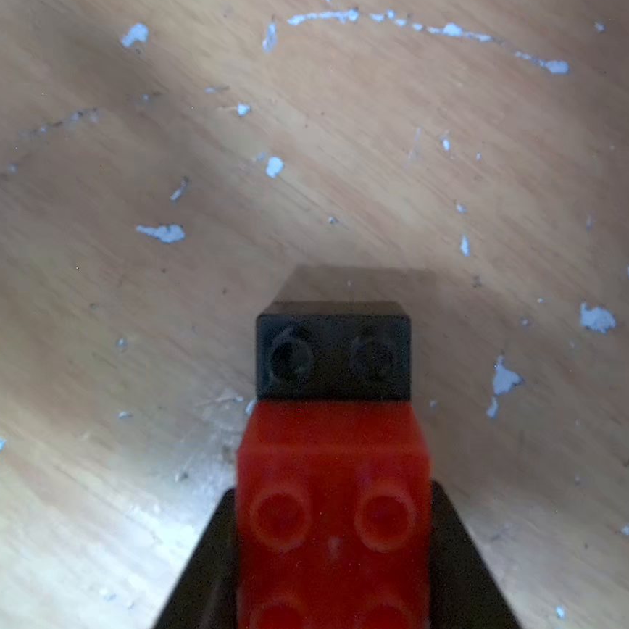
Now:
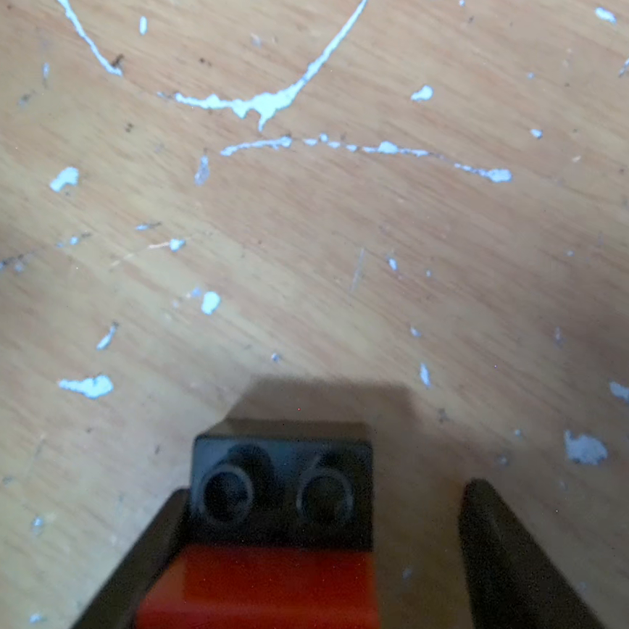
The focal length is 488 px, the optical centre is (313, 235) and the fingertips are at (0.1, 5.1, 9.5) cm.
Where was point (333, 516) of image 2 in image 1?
[379, 374]
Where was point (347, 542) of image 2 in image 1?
[392, 394]
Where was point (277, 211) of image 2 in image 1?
[340, 85]
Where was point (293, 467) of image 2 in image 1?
[345, 337]
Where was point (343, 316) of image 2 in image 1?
[396, 189]
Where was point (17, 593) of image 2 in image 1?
[107, 395]
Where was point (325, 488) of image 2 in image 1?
[372, 353]
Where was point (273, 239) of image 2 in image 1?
[335, 112]
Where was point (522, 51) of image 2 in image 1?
out of view
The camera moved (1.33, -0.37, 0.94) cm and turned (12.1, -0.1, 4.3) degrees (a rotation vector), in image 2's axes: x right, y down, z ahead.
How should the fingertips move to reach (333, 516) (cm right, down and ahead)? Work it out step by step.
Match in image 1: (379, 374)
Lens distortion: small
Corrected for the turn = (379, 374) rotated by (-12.1, 0.1, -4.3) degrees = (401, 488)
Parallax in x = 401 - 333 = 68 px
Pixels from centre = 401 - 313 = 88 px
Depth = (focal length · move right - pixels from centre · move ahead) / parallax = (488 · 1.33 - 88 · 0.94) / 68 = (649.04 - 82.72) / 68 = 566.32 / 68 = 8.3 cm
Right of the camera ≈ 0.3 cm
Down from the camera ≈ 4.5 cm
From the fingertips = (right, down, depth) - fingertips = (0.3, 4.5, 8.3) - (0.1, 5.1, 9.5) = (0.2, -0.6, -1.2) cm
If I closed now, would that point be between the fingertips? maybe
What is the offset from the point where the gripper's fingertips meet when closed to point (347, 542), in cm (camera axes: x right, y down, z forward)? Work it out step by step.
Match in image 1: (392, 394)
Lens distortion: small
Corrected for the turn = (392, 394) rotated by (-12.1, 0.1, -4.3) degrees = (418, 511)
Parallax in x = 418 - 347 = 71 px
Pixels from centre = 418 - 313 = 105 px
Depth = (focal length · move right - pixels from centre · move ahead) / parallax = (488 · 1.33 - 105 · 0.94) / 71 = (649.04 - 98.7) / 71 = 550.34 / 71 = 7.8 cm
Right of the camera ≈ 0.5 cm
Down from the camera ≈ 4.6 cm
From the fingertips = (right, down, depth) - fingertips = (0.5, 4.6, 7.8) - (0.1, 5.1, 9.5) = (0.4, -0.5, -1.7) cm
If I closed now, would that point be between the fingertips? maybe
